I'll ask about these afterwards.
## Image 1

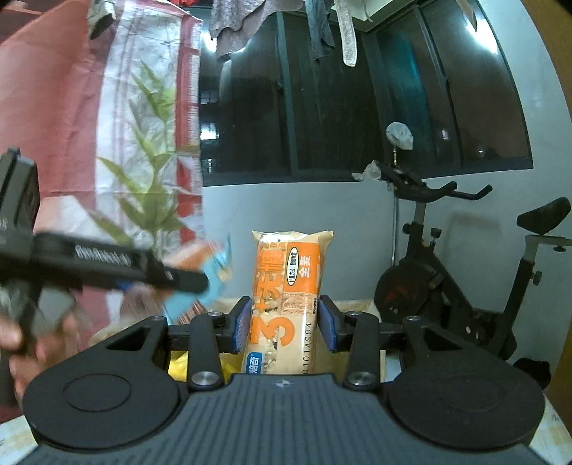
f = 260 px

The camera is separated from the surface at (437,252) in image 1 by 4.3 feet.
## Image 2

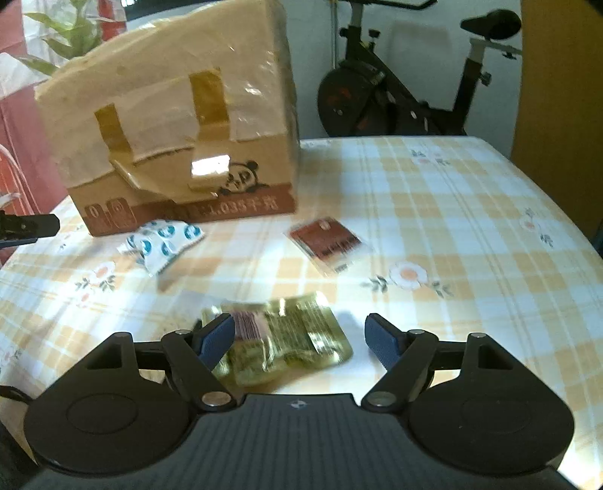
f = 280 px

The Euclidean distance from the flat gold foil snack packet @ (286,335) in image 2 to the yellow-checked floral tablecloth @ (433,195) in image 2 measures 0.7 feet.
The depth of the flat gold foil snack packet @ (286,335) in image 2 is 0.6 feet.
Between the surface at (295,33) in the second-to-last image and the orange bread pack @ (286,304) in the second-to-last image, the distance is 6.3 feet.
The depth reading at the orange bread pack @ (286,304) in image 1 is 0.4 feet.
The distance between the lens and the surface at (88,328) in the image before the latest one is 1.6 feet.
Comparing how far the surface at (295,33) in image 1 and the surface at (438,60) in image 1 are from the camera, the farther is the surface at (295,33) in image 1.
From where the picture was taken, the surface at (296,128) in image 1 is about 4.8 feet away.
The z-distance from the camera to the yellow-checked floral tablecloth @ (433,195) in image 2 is 0.9 feet.
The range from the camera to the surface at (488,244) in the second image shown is 0.7 feet.
